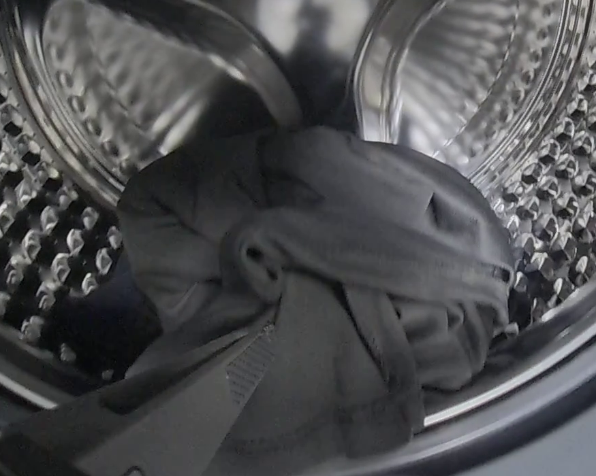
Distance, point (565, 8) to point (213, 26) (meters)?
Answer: Roughly 0.300 m
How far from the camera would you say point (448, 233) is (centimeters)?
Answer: Roughly 17.3 cm
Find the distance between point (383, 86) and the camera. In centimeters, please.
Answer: Roughly 24.4 cm
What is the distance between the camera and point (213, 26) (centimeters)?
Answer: Roughly 21.9 cm
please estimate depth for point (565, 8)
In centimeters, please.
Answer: Roughly 20.7 cm
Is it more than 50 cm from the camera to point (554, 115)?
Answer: No
